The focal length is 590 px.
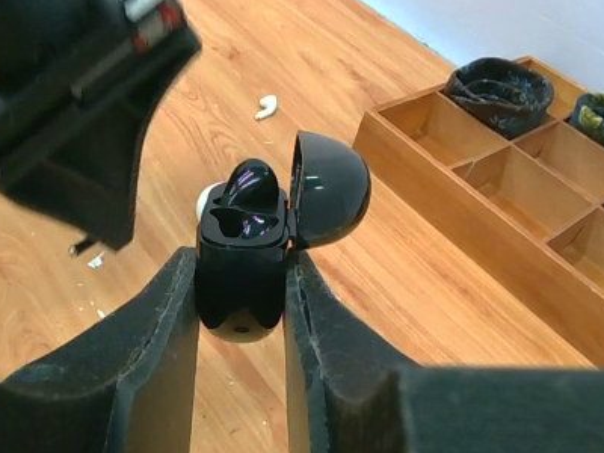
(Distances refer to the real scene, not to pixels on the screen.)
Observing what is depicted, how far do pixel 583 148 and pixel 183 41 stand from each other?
17.38 inches

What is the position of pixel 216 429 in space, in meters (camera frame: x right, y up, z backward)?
(-0.046, -0.109, -0.321)

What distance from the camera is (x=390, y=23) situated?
0.733m

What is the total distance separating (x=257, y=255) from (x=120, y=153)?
0.147 meters

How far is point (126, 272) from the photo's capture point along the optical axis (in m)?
0.377

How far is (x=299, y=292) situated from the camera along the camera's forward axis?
11.2 cm

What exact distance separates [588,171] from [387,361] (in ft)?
1.722

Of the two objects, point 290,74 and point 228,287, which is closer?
point 228,287

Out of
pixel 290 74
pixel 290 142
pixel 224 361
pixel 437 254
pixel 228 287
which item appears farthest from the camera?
pixel 290 74

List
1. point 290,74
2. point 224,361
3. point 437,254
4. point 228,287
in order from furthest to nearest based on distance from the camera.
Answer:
point 290,74 > point 437,254 > point 224,361 > point 228,287

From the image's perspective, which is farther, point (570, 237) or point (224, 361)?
point (570, 237)

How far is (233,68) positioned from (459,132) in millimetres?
227

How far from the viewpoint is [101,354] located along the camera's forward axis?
81mm

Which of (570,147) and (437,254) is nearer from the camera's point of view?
(437,254)

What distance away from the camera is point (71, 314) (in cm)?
34.7

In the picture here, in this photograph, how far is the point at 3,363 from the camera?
1.038 ft

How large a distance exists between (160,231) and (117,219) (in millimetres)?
137

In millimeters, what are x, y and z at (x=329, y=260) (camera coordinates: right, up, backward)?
(19, -24, -426)

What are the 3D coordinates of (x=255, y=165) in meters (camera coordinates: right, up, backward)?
(-0.012, 0.016, -0.148)

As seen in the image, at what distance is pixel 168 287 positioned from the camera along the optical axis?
0.371 feet

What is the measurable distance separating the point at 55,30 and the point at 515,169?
40.8 centimetres

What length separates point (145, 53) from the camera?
0.206 metres

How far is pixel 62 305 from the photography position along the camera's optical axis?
0.349 m
